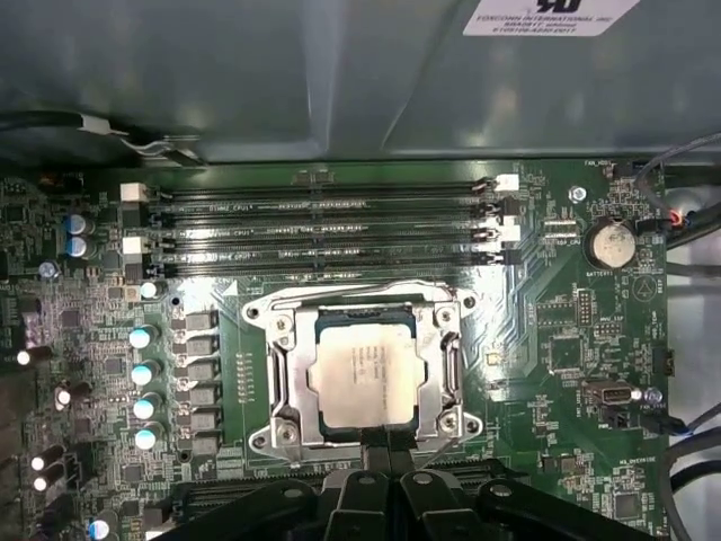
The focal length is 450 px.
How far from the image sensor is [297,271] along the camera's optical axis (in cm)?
19.3

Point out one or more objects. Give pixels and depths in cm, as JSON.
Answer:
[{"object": "cpu", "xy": [365, 378], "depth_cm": 19.0}, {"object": "metal-framed socket", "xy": [287, 382], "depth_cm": 19.0}, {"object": "green motherboard", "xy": [563, 328], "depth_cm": 20.6}]

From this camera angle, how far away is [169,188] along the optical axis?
0.610 feet

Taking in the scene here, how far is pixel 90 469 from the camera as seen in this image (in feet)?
0.61

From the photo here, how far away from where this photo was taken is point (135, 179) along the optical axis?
0.614 feet

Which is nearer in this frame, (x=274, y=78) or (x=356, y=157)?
(x=274, y=78)

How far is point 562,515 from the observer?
0.310ft

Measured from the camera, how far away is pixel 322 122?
0.15 metres

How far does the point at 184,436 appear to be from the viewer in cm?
19.1

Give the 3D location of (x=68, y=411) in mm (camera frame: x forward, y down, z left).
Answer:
(187, 58, 124)

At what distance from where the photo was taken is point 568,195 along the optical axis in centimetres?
20.5

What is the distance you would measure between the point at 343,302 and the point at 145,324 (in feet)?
0.28

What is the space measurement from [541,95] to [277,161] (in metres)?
0.11

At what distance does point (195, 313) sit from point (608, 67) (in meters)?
0.17

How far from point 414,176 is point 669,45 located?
4.16 inches

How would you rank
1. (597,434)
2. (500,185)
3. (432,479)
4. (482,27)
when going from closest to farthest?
(482,27) → (432,479) → (500,185) → (597,434)

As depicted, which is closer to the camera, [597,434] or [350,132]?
[350,132]

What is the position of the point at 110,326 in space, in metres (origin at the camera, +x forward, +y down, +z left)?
(0.188, 0.021, 0.106)
